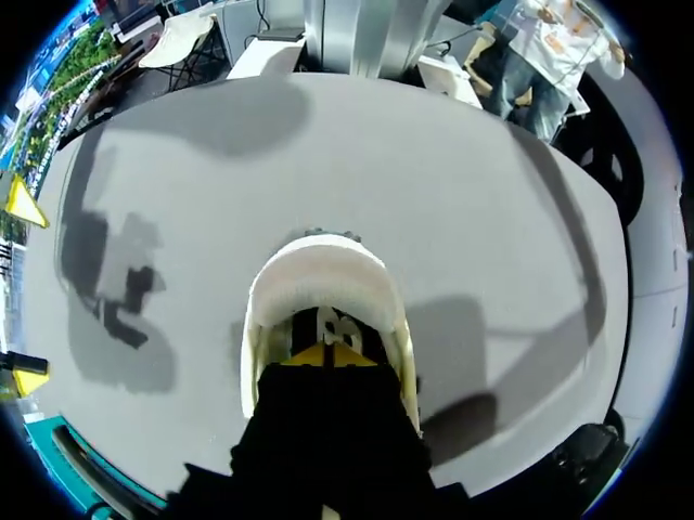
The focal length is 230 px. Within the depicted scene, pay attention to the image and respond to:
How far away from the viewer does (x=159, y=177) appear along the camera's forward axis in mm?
182

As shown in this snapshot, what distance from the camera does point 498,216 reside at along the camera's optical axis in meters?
0.200

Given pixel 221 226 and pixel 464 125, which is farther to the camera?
pixel 464 125

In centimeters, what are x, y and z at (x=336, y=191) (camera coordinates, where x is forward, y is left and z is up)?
(19.1, 0.2, 5.8)

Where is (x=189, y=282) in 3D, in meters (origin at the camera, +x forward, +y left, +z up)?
(0.168, 0.130, -0.020)

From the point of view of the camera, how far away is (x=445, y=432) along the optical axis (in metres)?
0.157

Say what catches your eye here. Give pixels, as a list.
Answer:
- white heel collar (323, 265)

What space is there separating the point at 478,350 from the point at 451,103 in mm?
301

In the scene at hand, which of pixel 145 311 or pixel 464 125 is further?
pixel 464 125

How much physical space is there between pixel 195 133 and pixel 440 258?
0.289 meters

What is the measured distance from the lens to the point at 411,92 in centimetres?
22.5

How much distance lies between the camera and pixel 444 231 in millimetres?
191

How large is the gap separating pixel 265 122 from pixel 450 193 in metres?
0.202

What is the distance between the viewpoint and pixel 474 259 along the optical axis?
189 mm

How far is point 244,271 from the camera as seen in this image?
0.569 ft

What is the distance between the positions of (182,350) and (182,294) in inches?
2.01

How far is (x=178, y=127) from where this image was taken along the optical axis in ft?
0.640

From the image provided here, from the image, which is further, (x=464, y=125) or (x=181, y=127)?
(x=464, y=125)
